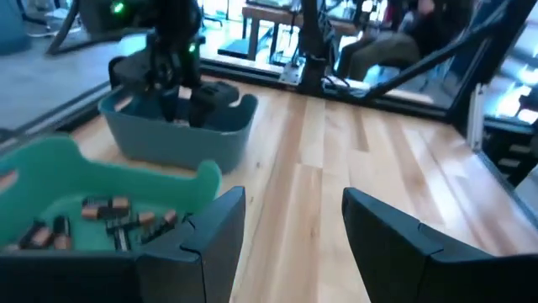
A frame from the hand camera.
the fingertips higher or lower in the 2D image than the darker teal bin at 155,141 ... Lower
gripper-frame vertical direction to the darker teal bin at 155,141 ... Down
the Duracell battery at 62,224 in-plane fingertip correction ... Left by 23.9 cm; down by 11.7 cm
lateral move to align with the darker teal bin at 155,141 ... Left by 16.0 cm
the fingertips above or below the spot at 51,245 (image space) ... Above
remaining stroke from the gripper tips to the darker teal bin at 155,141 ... 23.8 cm
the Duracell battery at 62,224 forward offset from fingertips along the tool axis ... 15.4 cm
